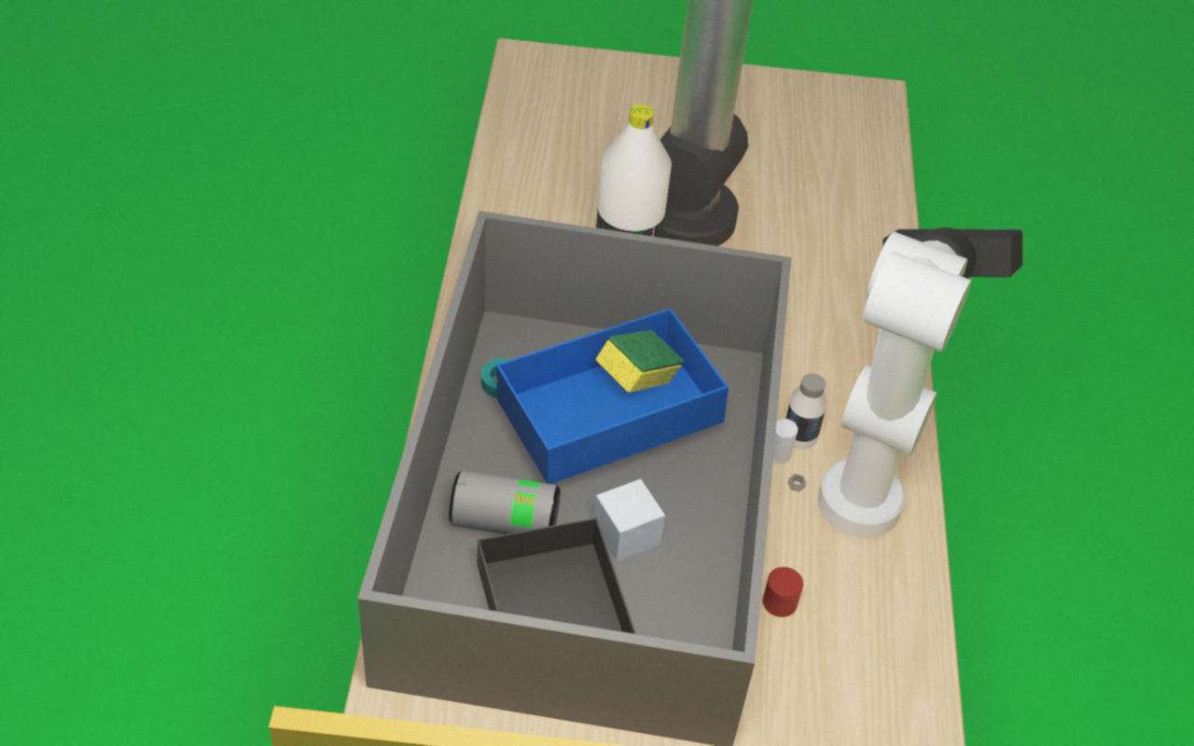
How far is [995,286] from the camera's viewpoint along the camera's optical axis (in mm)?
3251

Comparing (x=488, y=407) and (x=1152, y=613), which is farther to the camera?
(x=1152, y=613)

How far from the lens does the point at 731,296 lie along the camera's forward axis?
193.1 centimetres

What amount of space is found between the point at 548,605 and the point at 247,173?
193.1 centimetres

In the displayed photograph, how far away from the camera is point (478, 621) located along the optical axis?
1.495m

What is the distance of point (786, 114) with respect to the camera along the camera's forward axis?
236.2 centimetres

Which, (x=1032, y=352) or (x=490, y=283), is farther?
(x=1032, y=352)

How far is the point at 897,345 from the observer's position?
1542mm

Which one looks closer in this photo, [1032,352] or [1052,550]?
[1052,550]

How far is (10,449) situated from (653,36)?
1888 mm

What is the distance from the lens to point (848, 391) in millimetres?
1966

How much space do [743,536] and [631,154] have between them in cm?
48.9

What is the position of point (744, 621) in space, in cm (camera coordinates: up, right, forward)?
(-25.7, 15.3, 155.0)

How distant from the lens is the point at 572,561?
174.5 cm

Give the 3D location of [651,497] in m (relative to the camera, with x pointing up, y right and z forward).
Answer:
(-0.145, 0.064, 1.745)

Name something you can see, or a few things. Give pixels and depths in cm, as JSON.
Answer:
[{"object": "sponge", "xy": [639, 360], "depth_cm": 180.1}, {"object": "bin", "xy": [596, 409], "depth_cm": 184.9}]

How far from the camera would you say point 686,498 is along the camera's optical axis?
1823 mm

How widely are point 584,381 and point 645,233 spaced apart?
21.2 centimetres
